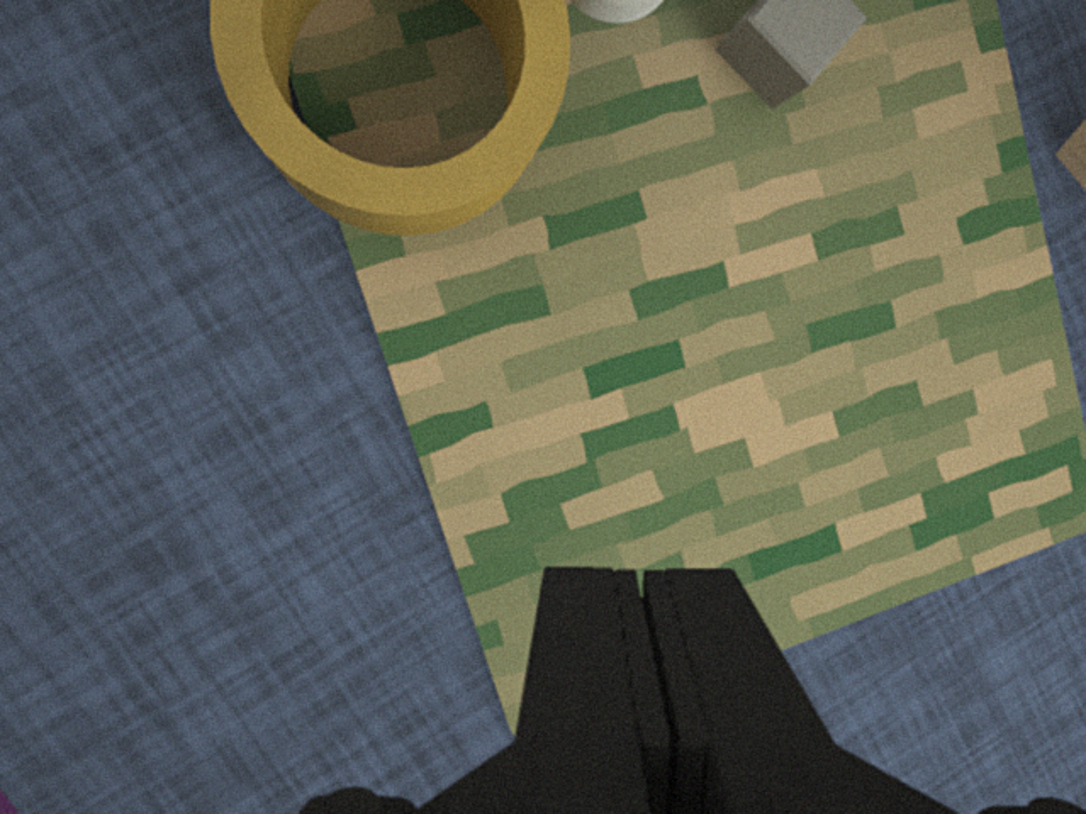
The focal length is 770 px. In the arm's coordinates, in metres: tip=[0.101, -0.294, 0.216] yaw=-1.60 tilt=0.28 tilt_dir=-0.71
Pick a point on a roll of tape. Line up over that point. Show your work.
Roll of tape: at (375, 189)
Where the gripper would land: (483, 429)
Offset right in the image ≈ -0.035 m
Offset up in the image ≈ 0.078 m
Image right, in the arm's axes = (cos(yaw), sin(yaw)) = (cos(-1.60), sin(-1.60)) = (-0.029, -1.000)
Image up, in the arm's axes = (-sin(yaw), cos(yaw)) = (1.000, -0.029)
Move = offset right × image right + offset up × image up = -0.035 × (-0.029, -1.000) + 0.078 × (1.000, -0.029) = (0.079, 0.033) m
New position = tip + move = (0.101, -0.294) + (0.079, 0.033) = (0.180, -0.261) m
Distance to move = √(0.079² + 0.033²) = 0.086 m
Lined up already (within 0.02 m)? 0.086 ≥ 0.02, so no
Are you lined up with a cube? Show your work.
Cube: at (788, 43)
Where the gripper would land: (483, 429)
Offset right in the image ≈ 0.102 m
Offset up in the image ≈ 0.134 m
Image right, in the arm's axes = (cos(yaw), sin(yaw)) = (cos(-1.60), sin(-1.60)) = (-0.029, -1.000)
Image up, in the arm's axes = (-sin(yaw), cos(yaw)) = (1.000, -0.029)
Move = offset right × image right + offset up × image up = 0.102 × (-0.029, -1.000) + 0.134 × (1.000, -0.029) = (0.131, -0.106) m
New position = tip + move = (0.101, -0.294) + (0.131, -0.106) = (0.232, -0.400) m
Distance to move = √(0.131² + (-0.106)²) = 0.169 m
Lined up (within 0.02 m)? 0.169 ≥ 0.02, so no
